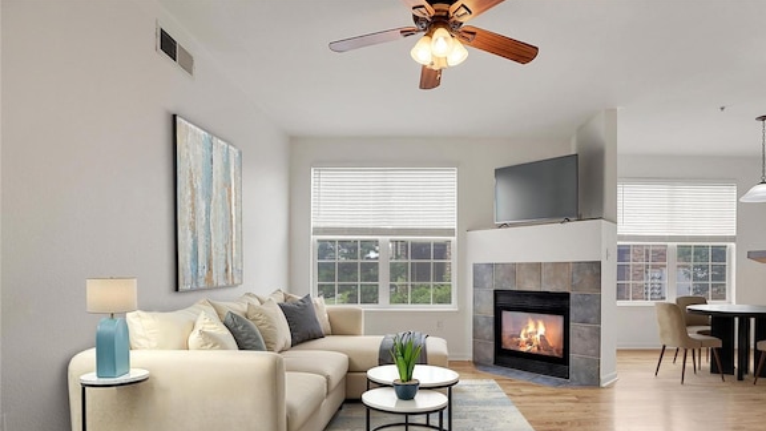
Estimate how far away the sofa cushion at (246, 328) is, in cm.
319.9
